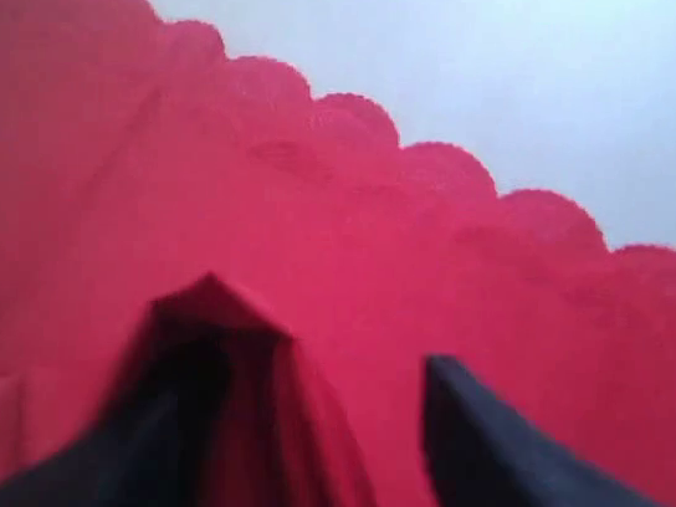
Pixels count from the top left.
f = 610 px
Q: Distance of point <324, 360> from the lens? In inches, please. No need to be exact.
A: around 7 in
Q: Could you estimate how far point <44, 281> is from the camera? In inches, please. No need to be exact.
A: around 7 in
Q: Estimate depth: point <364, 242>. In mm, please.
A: around 188 mm
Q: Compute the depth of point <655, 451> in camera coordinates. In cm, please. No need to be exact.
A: around 16 cm
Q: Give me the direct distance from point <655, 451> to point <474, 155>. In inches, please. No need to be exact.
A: around 4 in
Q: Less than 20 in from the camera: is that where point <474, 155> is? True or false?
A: true
